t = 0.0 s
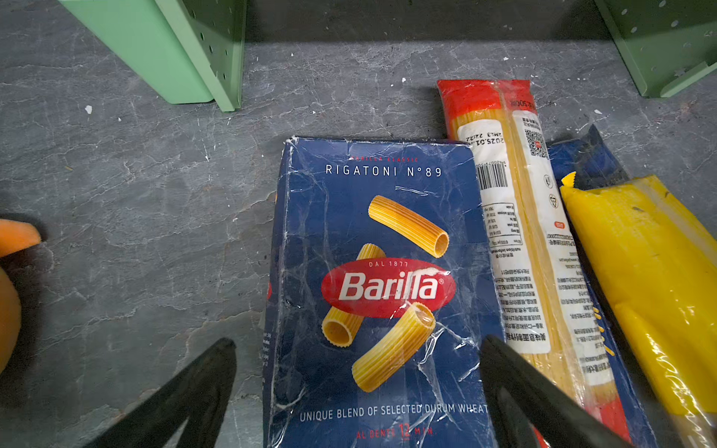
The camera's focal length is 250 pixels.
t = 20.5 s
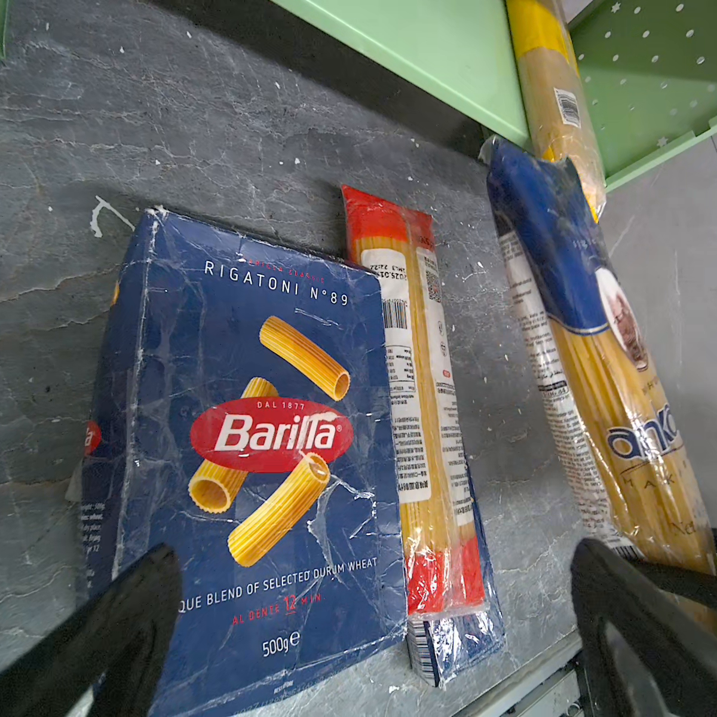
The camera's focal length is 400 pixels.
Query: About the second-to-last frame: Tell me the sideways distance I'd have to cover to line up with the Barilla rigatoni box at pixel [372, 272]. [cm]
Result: Right 1.2 cm.
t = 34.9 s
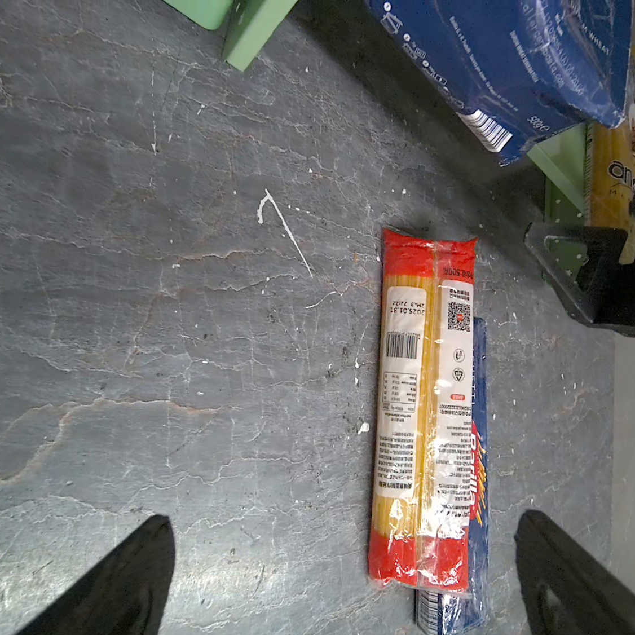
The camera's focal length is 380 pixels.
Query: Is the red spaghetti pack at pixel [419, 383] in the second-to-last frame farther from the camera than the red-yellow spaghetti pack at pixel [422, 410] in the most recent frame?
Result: Nope.
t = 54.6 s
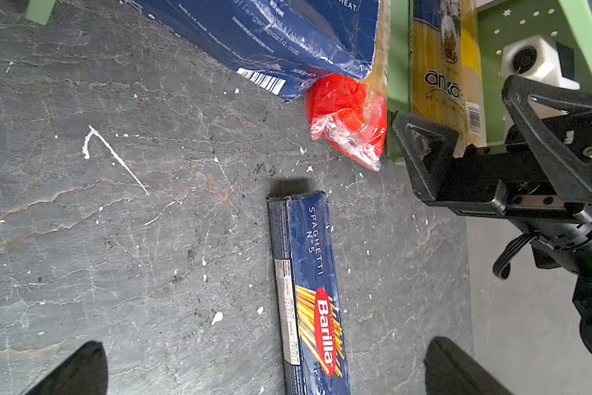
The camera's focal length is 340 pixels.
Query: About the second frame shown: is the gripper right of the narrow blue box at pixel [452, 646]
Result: Nope.
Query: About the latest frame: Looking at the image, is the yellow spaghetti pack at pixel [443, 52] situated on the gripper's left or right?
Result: Right.
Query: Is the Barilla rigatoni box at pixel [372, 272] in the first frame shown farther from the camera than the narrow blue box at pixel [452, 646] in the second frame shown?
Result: Nope.
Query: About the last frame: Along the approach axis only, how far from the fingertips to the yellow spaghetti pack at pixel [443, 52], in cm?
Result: 31.9 cm.
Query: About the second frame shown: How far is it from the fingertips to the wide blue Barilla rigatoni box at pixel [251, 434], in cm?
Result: 12.1 cm.
